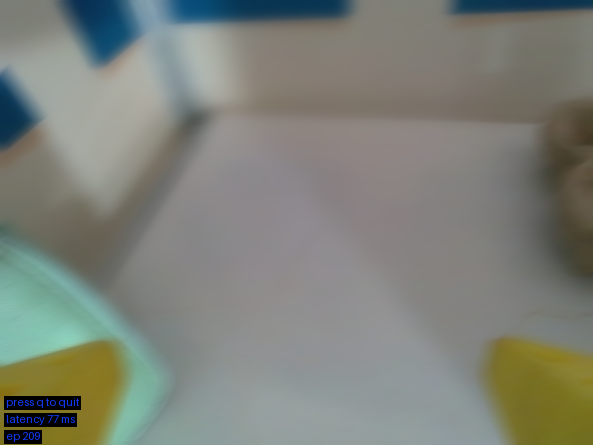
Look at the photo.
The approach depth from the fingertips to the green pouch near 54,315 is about 6.9 cm.
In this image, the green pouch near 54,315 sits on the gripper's left.
